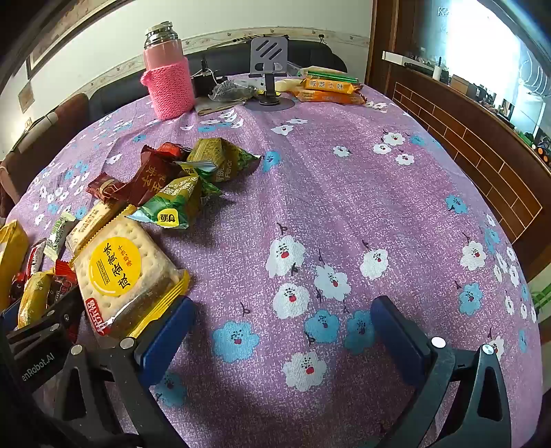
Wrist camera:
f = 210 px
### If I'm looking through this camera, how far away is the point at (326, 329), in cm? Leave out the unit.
10

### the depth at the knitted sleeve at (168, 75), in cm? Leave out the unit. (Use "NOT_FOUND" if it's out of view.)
22

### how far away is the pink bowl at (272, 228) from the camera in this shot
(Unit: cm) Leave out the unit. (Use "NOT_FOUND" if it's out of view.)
NOT_FOUND

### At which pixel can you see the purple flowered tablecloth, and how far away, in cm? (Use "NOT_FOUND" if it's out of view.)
(344, 192), 16 cm

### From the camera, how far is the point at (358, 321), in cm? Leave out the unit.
10

